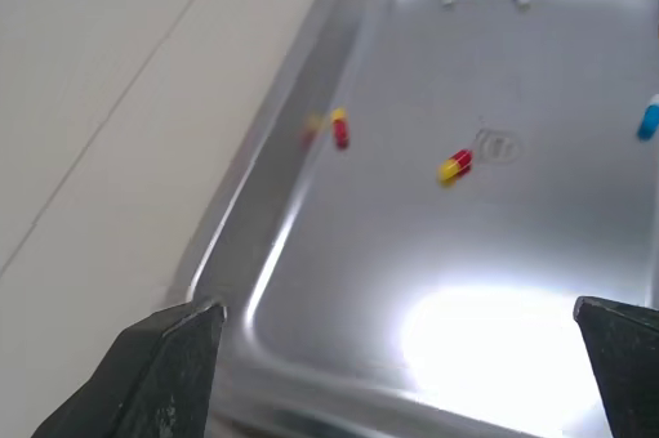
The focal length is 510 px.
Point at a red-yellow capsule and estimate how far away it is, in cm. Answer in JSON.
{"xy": [454, 168], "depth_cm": 23.9}
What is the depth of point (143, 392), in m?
0.064
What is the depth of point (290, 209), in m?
0.249
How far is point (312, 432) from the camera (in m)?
0.172
